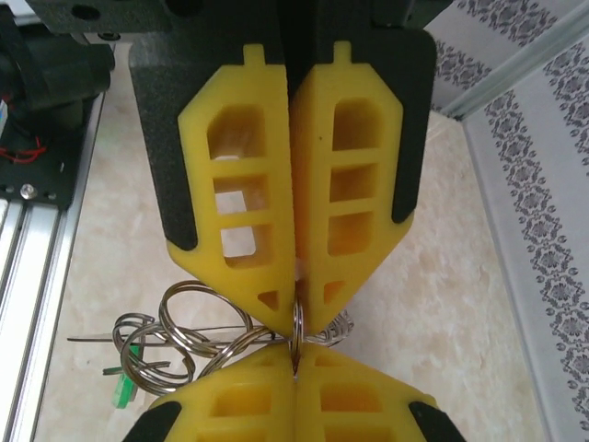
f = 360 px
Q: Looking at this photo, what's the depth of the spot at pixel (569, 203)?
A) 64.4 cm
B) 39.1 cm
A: A
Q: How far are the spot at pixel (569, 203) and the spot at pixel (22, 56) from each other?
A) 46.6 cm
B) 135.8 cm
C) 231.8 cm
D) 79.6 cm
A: D
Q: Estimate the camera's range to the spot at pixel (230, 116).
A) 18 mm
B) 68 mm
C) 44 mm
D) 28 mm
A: B
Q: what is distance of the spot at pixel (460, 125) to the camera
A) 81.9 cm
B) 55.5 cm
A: A
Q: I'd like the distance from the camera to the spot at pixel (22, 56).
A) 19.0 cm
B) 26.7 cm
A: B
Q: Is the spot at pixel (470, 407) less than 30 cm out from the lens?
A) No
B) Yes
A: A
